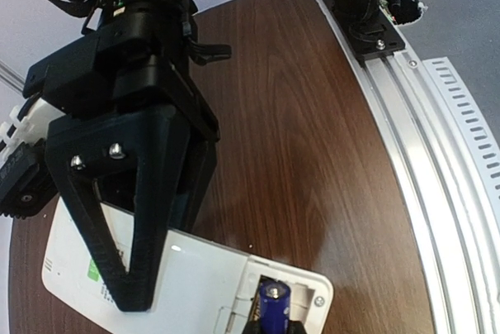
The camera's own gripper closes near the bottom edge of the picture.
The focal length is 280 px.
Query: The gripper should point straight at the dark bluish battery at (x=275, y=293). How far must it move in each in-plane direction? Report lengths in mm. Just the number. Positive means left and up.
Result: 0, 24
